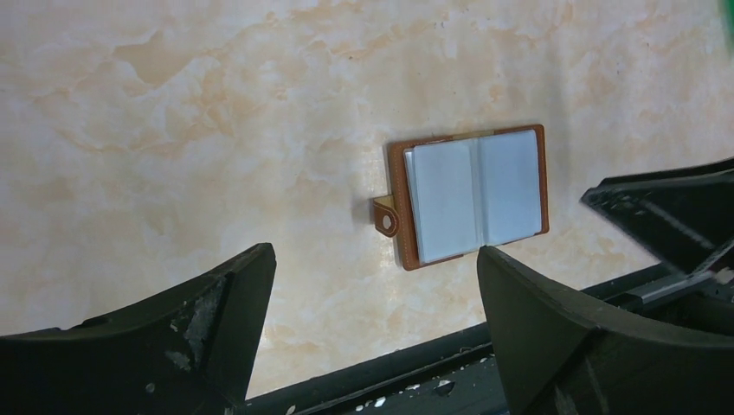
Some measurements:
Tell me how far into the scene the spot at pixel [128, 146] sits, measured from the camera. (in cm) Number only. 23.0
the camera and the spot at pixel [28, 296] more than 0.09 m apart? yes
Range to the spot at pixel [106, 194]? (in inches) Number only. 9.0
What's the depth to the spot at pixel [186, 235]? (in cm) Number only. 24.8
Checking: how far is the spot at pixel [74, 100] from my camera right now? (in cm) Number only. 21.8
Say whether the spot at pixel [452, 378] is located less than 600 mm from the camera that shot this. yes
